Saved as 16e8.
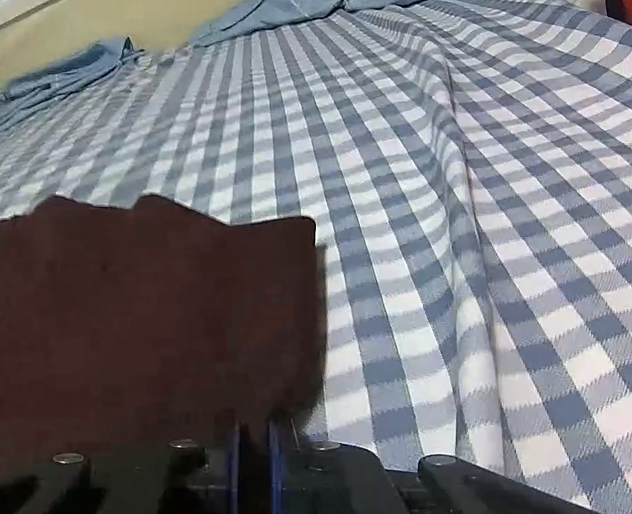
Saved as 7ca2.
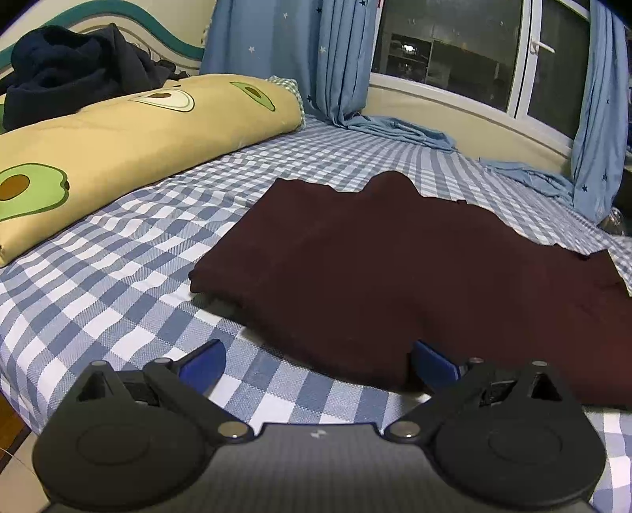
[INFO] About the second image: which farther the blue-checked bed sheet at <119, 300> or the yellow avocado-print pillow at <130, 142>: The yellow avocado-print pillow.
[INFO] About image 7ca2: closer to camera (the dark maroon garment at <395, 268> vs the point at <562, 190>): The dark maroon garment at <395, 268>.
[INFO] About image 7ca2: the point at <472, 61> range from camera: 1.065 m.
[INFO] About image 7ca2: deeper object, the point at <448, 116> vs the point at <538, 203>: The point at <448, 116>.
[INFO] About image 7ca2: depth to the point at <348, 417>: 0.131 m.
